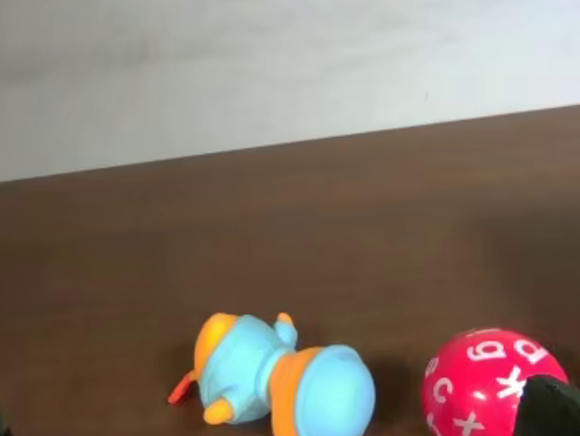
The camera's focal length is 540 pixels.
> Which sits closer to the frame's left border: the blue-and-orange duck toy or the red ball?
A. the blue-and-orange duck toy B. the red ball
A
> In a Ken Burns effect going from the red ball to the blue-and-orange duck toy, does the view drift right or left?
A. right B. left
B
